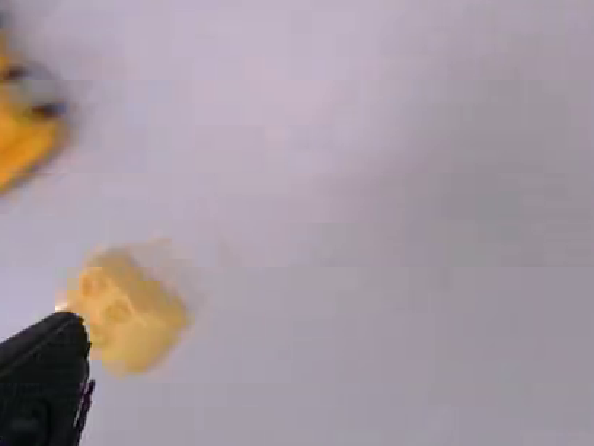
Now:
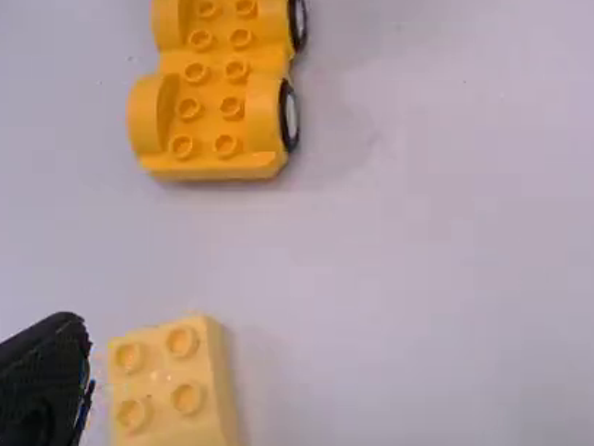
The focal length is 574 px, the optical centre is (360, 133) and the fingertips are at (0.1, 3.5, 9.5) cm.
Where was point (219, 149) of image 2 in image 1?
[6, 154]
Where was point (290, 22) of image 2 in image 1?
out of view
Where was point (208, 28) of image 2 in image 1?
out of view
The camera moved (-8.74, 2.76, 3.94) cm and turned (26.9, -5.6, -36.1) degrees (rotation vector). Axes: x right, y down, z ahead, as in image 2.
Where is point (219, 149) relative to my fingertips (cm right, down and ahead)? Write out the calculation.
In image 1: (6, 154)
Lens distortion: small
Without the rotation = (6, 154) rotated by (-26.9, 5.6, 36.1) degrees = (37, 213)
Shift in x = 37 - 219 = -182 px
Pixels from centre = 37 - 360 = -323 px
Depth = (focal length × move right - pixels from centre × move ahead) / shift = (574 × (-8.74) - (-323) × 3.94) / (-182) = (-5016.76 - (-1272.62)) / (-182) = -3744.14 / (-182) = 20.6 cm
Right of the camera = (x - centre x) × depth / focal length = (219 - 360) × 20.6 / 574 = -5.1 cm
Down from the camera = (y - centre y) × depth / focal length = (149 - 133) × 20.6 / 574 = 0.6 cm
From the fingertips = (right, down, depth) - fingertips = (-5.1, 0.6, 20.6) - (0.1, 3.5, 9.5) = (-5.2, -2.9, 11.1) cm
Between the fingers? no
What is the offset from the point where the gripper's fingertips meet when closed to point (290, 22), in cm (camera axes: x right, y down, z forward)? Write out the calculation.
In image 1: out of view, so can't triangulate
Depth by eye ≈ 22.3 cm
Right of the camera = (x - centre x) × depth / focal length = (290 - 360) × 22.3 / 574 = -2.7 cm
Down from the camera = (y - centre y) × depth / focal length = (22 - 133) × 22.3 / 574 = -4.3 cm
From the fingertips = (right, down, depth) - fingertips = (-2.7, -4.3, 22.3) - (0.1, 3.5, 9.5) = (-2.8, -7.8, 12.8) cm
Between the fingers? no
